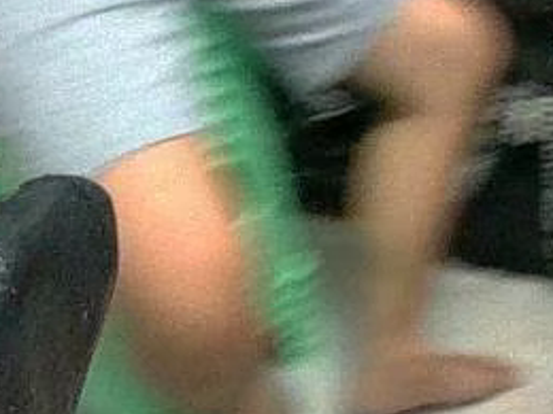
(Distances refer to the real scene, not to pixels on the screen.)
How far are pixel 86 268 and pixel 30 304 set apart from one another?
1.9cm

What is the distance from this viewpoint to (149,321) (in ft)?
1.905

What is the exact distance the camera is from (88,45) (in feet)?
2.104

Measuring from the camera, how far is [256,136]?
0.954 metres

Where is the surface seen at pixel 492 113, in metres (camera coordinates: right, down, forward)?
(0.294, -0.128, 1.157)

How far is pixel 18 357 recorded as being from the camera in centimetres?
7.5

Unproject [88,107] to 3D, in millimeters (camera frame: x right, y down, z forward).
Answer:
(-132, -71, 619)

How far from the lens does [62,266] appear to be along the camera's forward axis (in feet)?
0.289

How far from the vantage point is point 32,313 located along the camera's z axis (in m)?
0.078

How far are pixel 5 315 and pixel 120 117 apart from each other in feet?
1.823

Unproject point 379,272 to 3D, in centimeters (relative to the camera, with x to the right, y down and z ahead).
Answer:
(11.2, 7.0, 93.6)

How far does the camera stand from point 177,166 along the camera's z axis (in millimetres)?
606

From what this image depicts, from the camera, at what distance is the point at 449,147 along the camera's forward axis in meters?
0.905

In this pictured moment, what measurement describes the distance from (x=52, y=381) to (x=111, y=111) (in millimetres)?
549

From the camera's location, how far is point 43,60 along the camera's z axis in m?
0.636

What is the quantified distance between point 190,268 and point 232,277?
0.034m
